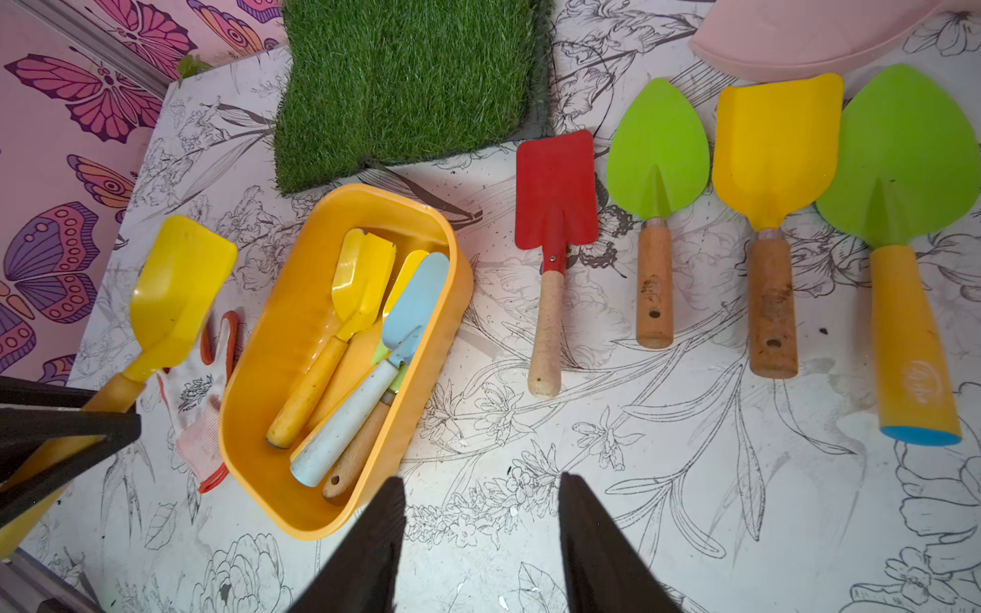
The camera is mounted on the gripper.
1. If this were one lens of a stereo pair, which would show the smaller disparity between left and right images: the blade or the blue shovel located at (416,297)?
the blue shovel
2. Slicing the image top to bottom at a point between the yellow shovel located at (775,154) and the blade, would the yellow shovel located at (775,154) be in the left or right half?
right
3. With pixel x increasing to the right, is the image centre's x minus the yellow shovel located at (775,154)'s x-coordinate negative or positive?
negative
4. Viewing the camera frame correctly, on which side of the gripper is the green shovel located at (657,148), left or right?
right
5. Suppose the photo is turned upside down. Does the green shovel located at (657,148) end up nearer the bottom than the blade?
yes
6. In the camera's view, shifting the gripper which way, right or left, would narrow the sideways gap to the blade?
left
